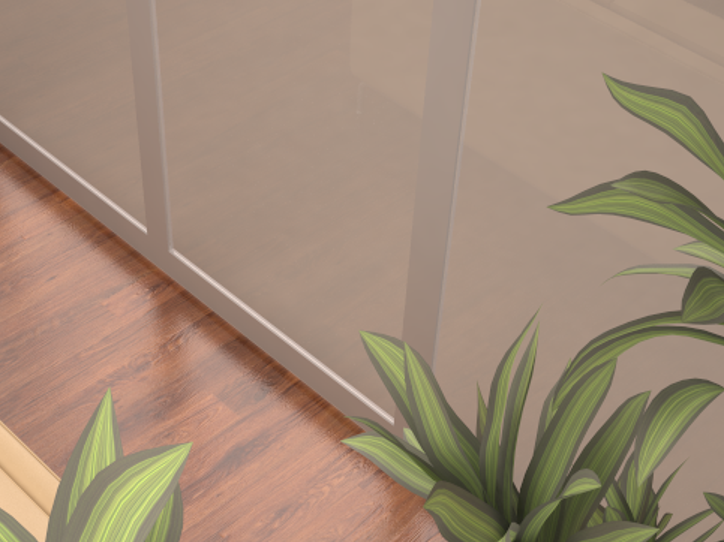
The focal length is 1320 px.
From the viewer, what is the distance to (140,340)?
3771 mm

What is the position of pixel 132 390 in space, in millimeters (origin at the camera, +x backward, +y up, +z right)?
(-3627, -329, -634)

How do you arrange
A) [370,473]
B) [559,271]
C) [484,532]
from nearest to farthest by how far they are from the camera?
[484,532] < [559,271] < [370,473]

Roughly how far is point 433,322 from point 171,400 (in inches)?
35.6

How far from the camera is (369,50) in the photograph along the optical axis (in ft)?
9.18

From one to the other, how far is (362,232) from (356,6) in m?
0.58

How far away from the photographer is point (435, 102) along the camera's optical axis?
107 inches

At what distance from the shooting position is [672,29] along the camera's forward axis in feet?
7.25

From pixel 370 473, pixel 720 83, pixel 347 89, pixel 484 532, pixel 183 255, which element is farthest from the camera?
pixel 183 255

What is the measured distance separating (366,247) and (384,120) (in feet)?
1.26

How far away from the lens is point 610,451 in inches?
73.1

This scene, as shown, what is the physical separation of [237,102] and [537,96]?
3.23 ft

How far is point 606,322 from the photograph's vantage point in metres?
2.65

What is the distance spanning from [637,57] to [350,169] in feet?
3.00

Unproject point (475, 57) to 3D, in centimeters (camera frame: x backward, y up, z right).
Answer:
(-258, 41, 22)

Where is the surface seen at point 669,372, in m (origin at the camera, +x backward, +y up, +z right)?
(-2.59, -0.20, 0.60)

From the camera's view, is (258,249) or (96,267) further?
(96,267)

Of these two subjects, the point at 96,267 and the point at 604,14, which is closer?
the point at 604,14

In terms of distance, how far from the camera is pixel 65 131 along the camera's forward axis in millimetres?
4019

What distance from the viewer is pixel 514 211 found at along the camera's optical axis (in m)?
2.70

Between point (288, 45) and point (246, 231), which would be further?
point (246, 231)

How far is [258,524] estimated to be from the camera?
3307mm

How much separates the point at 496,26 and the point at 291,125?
767mm
